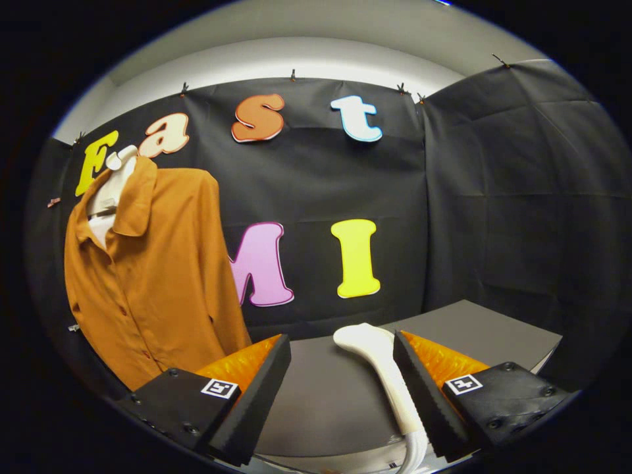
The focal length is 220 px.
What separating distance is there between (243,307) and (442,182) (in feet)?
3.196

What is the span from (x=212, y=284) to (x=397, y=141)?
0.904 m

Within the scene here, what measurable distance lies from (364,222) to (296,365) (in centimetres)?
60.7

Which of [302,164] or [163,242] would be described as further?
[302,164]

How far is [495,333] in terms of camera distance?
0.849ft

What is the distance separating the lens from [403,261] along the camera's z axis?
81.3cm

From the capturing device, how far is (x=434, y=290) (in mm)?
824

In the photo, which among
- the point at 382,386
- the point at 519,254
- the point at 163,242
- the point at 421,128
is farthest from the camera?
the point at 421,128

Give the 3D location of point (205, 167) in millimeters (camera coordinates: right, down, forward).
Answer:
(-399, -282, 657)

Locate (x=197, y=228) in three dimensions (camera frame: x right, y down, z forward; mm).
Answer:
(-168, -16, 273)

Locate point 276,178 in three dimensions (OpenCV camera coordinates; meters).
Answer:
(-0.139, -0.234, 0.717)

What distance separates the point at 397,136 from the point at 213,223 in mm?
857

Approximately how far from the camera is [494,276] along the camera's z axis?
599 mm

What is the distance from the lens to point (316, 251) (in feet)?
2.439

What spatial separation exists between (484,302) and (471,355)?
1.933ft

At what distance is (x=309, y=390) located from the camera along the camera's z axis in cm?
23.3

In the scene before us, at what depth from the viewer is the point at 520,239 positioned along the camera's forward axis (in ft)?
1.623

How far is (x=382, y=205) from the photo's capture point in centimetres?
79.5

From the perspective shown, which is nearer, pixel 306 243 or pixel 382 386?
pixel 382 386

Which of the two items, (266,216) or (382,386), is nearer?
(382,386)

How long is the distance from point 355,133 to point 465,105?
21.35 inches

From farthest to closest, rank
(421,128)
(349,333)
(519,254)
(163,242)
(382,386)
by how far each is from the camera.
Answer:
(421,128) > (519,254) > (349,333) > (163,242) > (382,386)

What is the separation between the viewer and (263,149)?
2.310 feet
